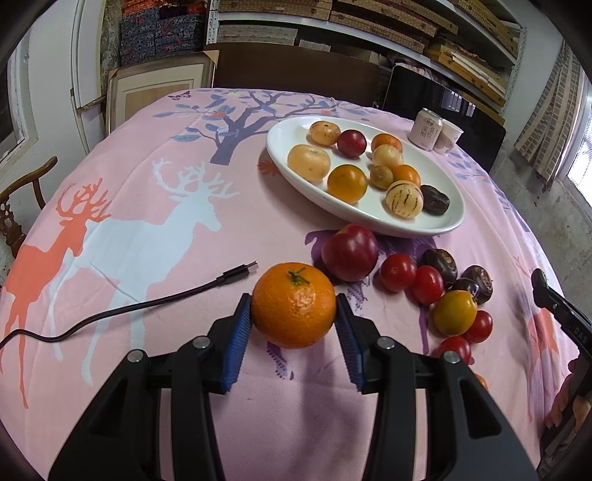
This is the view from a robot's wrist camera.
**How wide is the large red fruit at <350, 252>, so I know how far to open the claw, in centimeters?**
4.0 centimeters

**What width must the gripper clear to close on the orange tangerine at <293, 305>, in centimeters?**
4.1 centimeters

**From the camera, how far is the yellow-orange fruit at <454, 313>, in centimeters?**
13.1 centimeters

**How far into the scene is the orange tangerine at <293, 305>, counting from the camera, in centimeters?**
9.9 centimeters

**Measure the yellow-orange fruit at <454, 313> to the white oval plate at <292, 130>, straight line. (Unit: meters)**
0.282 meters

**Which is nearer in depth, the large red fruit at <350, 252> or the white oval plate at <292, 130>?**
the large red fruit

